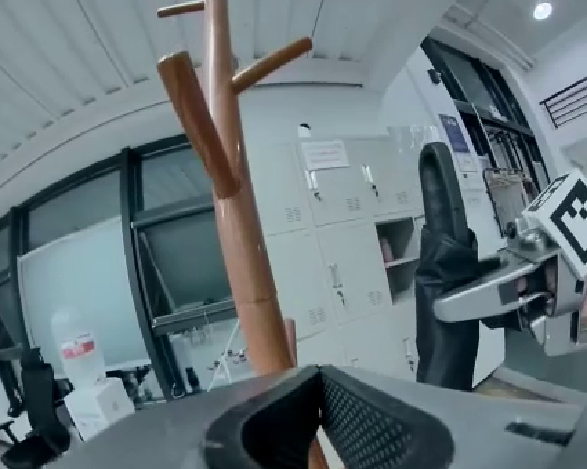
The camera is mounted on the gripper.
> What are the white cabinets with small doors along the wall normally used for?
They are normally used for storing belongings behind doors that can be locked.
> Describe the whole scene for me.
The view is tilted and distorted by a wide lens, with a brown wooden stand rising in front of a wall of white lockers. Dark-framed windows and a black office chair are on the left, and a black-and-silver mechanical device with a patterned marker is on the right. Dark gripper fingers stick up from the bottom edge under a white ribbed ceiling.
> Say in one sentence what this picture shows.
A robot or hand-held gripper's camera looks up at a wooden stand with pegs in an indoor room with white lockers and dark-framed windows.
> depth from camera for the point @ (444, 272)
0.5ft
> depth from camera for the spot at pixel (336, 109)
5.3ft
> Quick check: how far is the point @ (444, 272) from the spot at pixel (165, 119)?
6.7ft
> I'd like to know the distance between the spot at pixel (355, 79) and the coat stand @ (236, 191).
6.9ft
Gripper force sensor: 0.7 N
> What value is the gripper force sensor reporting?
0.7 N
